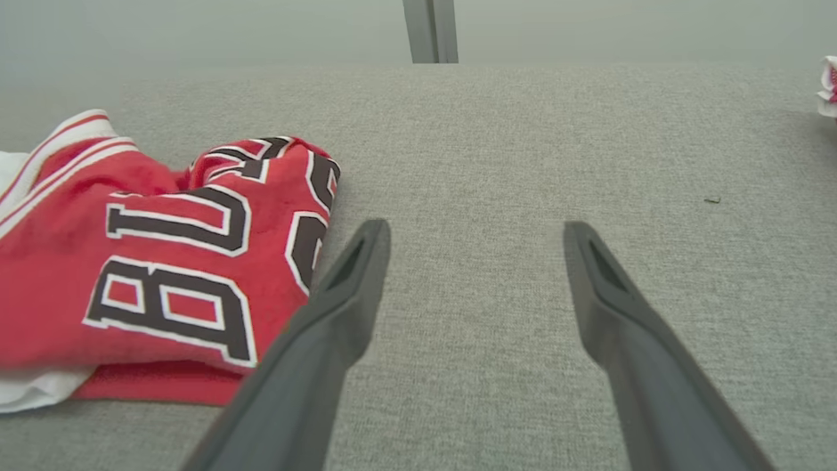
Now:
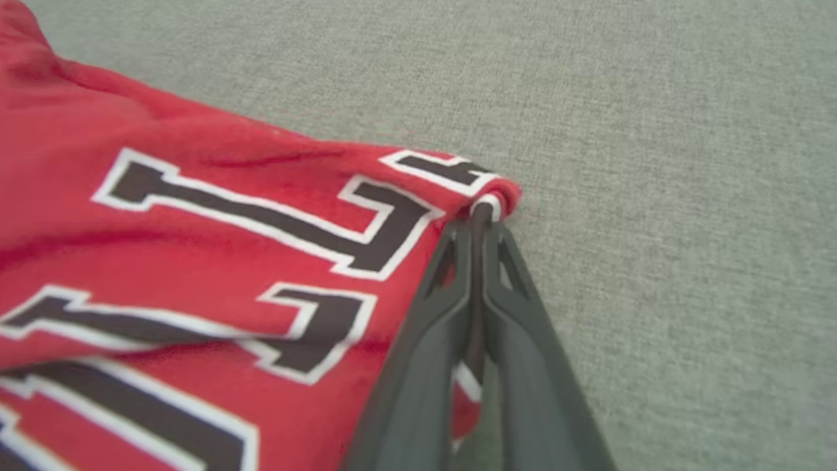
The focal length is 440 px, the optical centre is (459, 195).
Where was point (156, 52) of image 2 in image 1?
[201, 146]
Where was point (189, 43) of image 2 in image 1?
[222, 139]
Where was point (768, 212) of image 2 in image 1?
[535, 183]
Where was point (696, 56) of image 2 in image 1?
[513, 121]
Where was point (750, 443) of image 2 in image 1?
[513, 264]
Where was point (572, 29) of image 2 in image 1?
[449, 114]
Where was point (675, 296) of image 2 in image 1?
[487, 219]
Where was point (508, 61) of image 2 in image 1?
[413, 132]
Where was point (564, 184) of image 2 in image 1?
[438, 183]
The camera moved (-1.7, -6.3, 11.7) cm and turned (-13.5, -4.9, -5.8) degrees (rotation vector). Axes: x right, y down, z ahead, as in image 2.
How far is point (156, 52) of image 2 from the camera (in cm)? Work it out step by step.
In image 1: (201, 146)
Lens distortion: small
Without the rotation = (201, 146) rotated by (13.5, 4.9, 5.8) degrees = (247, 16)
Parallax in x = 247 − 156 = 91 px
Pixels from centre = 247 − 459 = -212 px
Depth = (focal length × move right − pixels from centre × move ahead) / parallax = (440 × (-1.7) − (-212) × 11.7) / 91 = (-748 − (-2480.4)) / 91 = 1732.4 / 91 = 19.0 cm
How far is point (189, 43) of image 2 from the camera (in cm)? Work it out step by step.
In image 1: (222, 139)
Lens distortion: small
Without the rotation = (222, 139) rotated by (13.5, 4.9, 5.8) degrees = (267, 10)
Parallax in x = 267 − 189 = 78 px
Pixels from centre = 267 − 459 = -192 px
Depth = (focal length × move right − pixels from centre × move ahead) / parallax = (440 × (-1.7) − (-192) × 11.7) / 78 = (-748 − (-2246.4)) / 78 = 1498.4 / 78 = 19.2 cm
